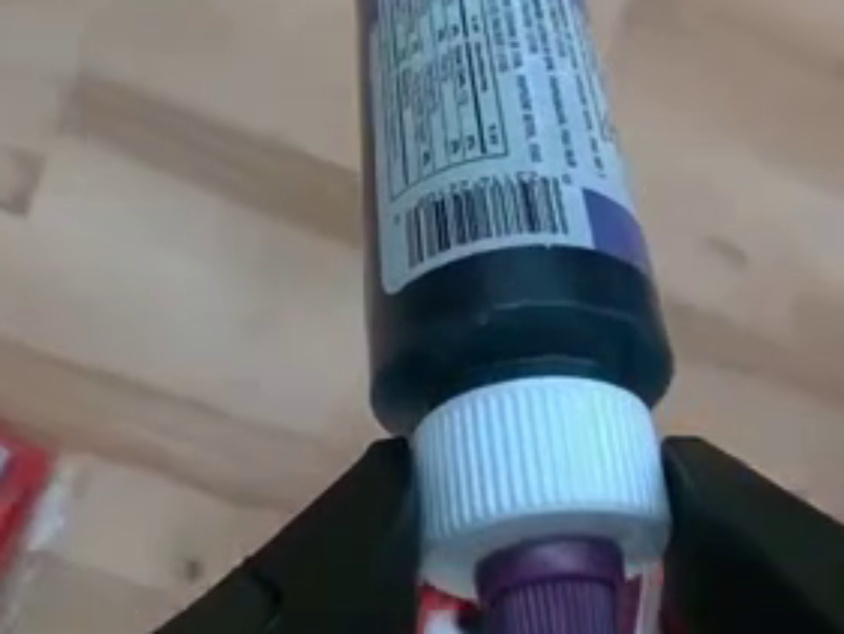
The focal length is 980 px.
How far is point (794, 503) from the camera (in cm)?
8.8
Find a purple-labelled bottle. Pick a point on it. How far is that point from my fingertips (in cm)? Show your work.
Where the fingertips would meet: at (564, 493), depth ≈ 10.9 cm
Purple-labelled bottle: at (521, 353), depth ≈ 9.9 cm
Ahead = object depth - fingertip depth = 9.9 - 10.9 = -1.0 cm
Right of the fingertips ≈ -0.5 cm
Down from the fingertips ≈ -1.6 cm
Straight-line distance = √(ahead² + right² + down²) = √((-1.0)² + (-0.5)² + (-1.6)²) = 2.0 cm
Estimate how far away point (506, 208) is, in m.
0.102
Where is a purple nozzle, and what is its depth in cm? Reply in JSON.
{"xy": [548, 578], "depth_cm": 9.3}
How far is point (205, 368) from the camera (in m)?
0.269
